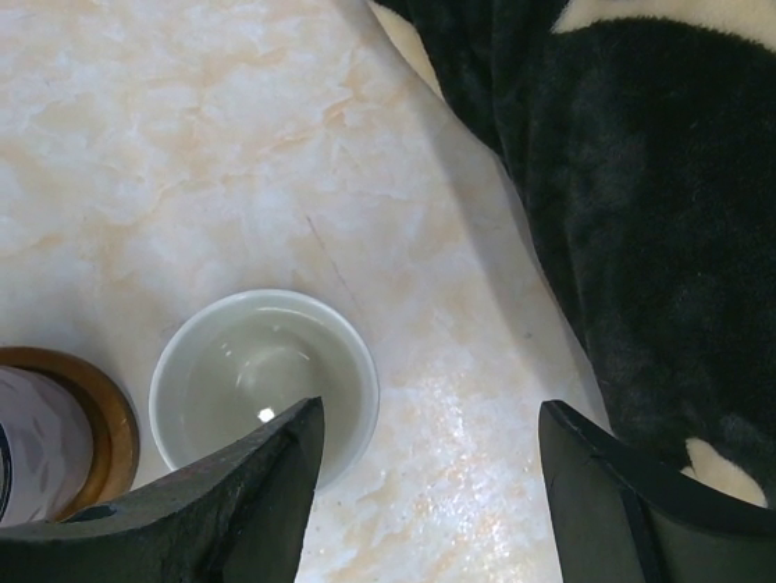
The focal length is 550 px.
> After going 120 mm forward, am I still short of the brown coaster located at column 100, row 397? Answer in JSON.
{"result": false}
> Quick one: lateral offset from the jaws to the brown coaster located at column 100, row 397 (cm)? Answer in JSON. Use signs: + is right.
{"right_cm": -17.4}
